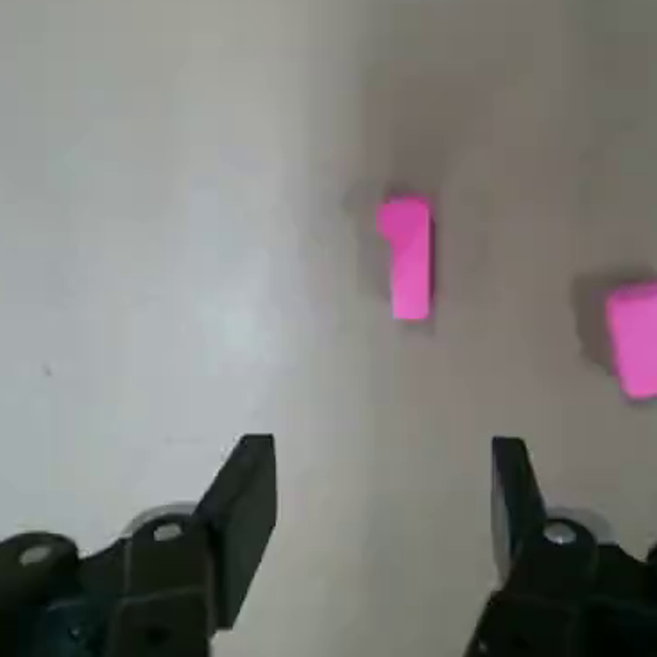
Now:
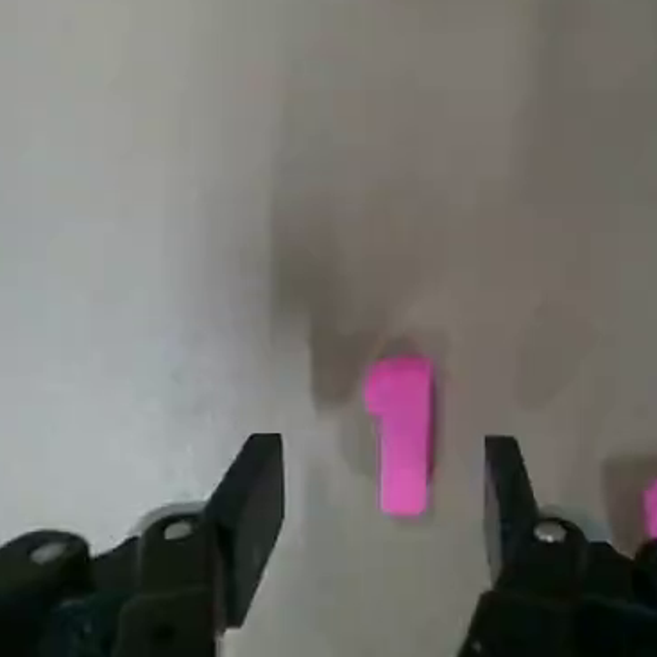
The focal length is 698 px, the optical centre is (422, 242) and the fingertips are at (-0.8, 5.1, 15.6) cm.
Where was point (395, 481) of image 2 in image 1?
[404, 291]
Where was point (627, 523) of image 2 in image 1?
[593, 330]
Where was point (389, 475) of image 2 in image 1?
[398, 286]
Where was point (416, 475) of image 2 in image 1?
[421, 287]
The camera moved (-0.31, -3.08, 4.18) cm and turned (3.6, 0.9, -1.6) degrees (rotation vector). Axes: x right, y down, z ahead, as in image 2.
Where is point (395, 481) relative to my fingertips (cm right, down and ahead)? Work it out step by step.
Same point in image 1: (404, 291)
Lens distortion: small
Without the rotation = (404, 291) rotated by (-3.6, -0.9, 1.6) degrees = (391, 335)
Parallax in y = 335 - 481 = -146 px
Pixels from centre = 335 - 242 = 93 px
Depth = (focal length * move down - pixels from centre * move ahead) / parallax = (698 * (-3.08) - 93 * 4.18) / (-146) = (-2149.84 - 388.74) / (-146) = -2538.58 / (-146) = 17.4 cm
Right of the camera = (x - centre x) * depth / focal length = (395 - 422) * 17.4 / 698 = -0.7 cm
Down from the camera = (y - centre y) * depth / focal length = (481 - 242) * 17.4 / 698 = 6.0 cm
Offset = (right, down, depth) - fingertips = (-0.7, 6.0, 17.4) - (-0.8, 5.1, 15.6) = (0.1, 0.9, 1.8) cm
Would closing now pinch that exact spot? no
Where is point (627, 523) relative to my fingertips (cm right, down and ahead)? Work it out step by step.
Same point in image 1: (593, 330)
Lens distortion: small
Without the rotation = (593, 330) rotated by (-3.6, -0.9, 1.6) degrees = (580, 379)
Parallax in y = 379 - 523 = -144 px
Pixels from centre = 379 - 242 = 137 px
Depth = (focal length * move down - pixels from centre * move ahead) / parallax = (698 * (-3.08) - 137 * 4.18) / (-144) = (-2149.84 - 572.66) / (-144) = -2722.5 / (-144) = 18.9 cm
Right of the camera = (x - centre x) * depth / focal length = (627 - 422) * 18.9 / 698 = 5.6 cm
Down from the camera = (y - centre y) * depth / focal length = (523 - 242) * 18.9 / 698 = 7.6 cm
Offset = (right, down, depth) - fingertips = (5.6, 7.6, 18.9) - (-0.8, 5.1, 15.6) = (6.4, 2.5, 3.3) cm
Would closing now pinch that exact spot? no
